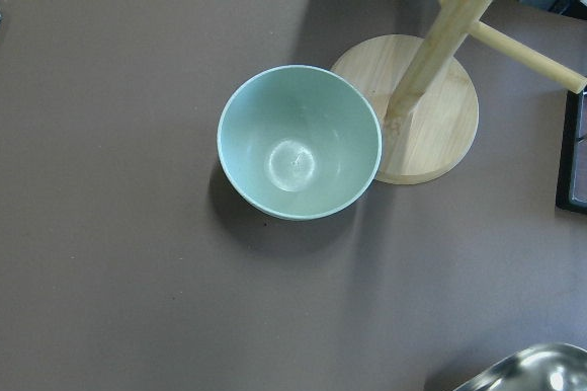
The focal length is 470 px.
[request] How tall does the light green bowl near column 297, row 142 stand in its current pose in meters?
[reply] 0.053 m.
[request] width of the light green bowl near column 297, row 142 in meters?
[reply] 0.133 m.
